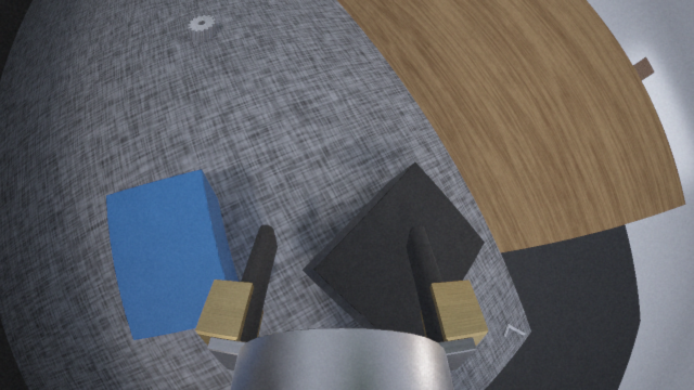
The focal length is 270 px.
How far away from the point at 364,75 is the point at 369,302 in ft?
0.987

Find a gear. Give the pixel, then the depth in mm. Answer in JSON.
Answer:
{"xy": [202, 28], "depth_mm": 274}

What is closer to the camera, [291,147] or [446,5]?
[291,147]

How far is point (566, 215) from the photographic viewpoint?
0.503 metres

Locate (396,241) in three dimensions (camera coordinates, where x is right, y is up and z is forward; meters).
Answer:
(0.043, -0.040, 0.226)

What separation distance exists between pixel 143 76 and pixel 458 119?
740 mm

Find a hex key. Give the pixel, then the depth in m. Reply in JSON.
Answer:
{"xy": [513, 328], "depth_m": 0.309}

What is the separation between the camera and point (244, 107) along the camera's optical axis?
28.6cm

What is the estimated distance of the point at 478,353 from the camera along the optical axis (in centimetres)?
28.6

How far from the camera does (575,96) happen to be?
0.385 m

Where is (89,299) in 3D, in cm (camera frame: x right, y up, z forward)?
(-27.0, -11.0, 17.0)

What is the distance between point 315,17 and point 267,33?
9.1 centimetres

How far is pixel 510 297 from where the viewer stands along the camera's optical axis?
1.071 feet

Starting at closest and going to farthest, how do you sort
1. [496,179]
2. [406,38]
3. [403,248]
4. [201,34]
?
[403,248], [201,34], [496,179], [406,38]

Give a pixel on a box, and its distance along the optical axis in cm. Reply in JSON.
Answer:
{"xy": [382, 254], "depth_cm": 21.9}

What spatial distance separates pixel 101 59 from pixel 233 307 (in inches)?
16.76

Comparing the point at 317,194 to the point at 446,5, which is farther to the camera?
the point at 446,5

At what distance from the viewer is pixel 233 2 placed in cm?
33.0

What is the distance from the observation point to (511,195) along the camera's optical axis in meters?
0.642

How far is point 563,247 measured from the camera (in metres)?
1.756
